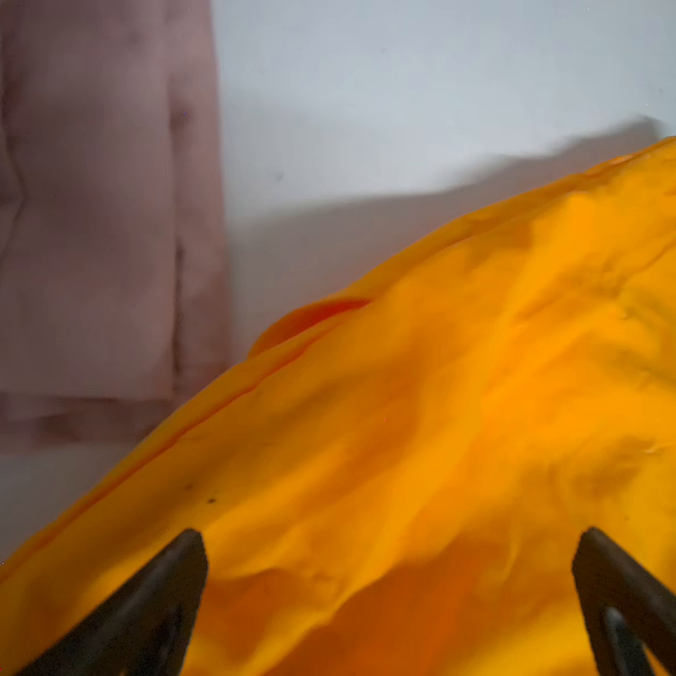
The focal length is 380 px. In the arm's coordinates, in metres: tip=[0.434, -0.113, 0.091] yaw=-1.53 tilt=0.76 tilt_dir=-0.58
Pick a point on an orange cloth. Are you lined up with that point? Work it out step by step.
Orange cloth: at (520, 392)
Where the gripper would land if it went straight down: (330, 507)
Gap right in the picture ≈ 0.114 m
Gap up in the picture ≈ 0.033 m
Picture right, in the arm's axes = (cos(yaw), sin(yaw)) = (cos(-1.53), sin(-1.53)) = (0.041, -0.999)
Picture up, in the arm's axes = (-sin(yaw), cos(yaw)) = (0.999, 0.041)
Move = gap right · picture right + gap up · picture up = 0.114 · (0.041, -0.999) + 0.033 · (0.999, 0.041) = (0.038, -0.113) m
Goal = tip + move = (0.434, -0.113) + (0.038, -0.113) = (0.472, -0.226) m
Length of the move = √(0.038² + (-0.113)²) = 0.119 m
Lined up (within 0.02 m)? 0.119 ≥ 0.02, so no
